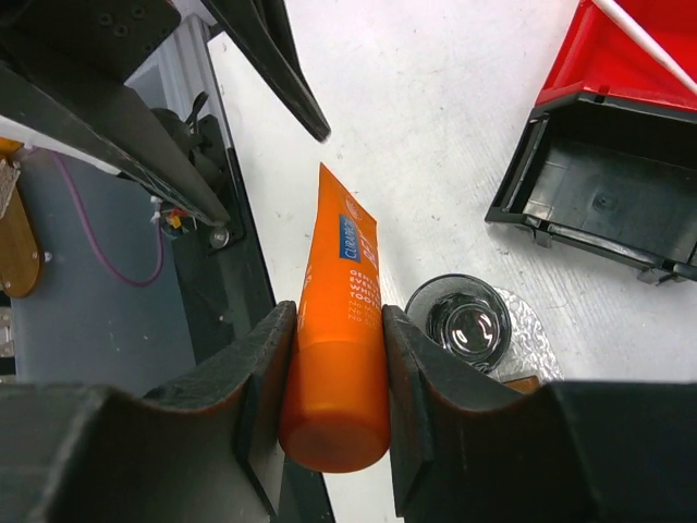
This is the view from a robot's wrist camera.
- the spot at (x=325, y=306) distance to camera: 126 millimeters
- the spot at (x=388, y=52) distance to camera: 523 millimeters
- the spot at (x=359, y=224) distance to camera: 182 millimeters
- the spot at (x=241, y=328) distance to camera: 542 millimeters
- the spot at (x=444, y=204) distance to camera: 463 millimeters
- the spot at (x=185, y=398) distance to camera: 68 millimeters
- line length the spot at (x=241, y=328) to the spot at (x=359, y=224): 400 millimeters
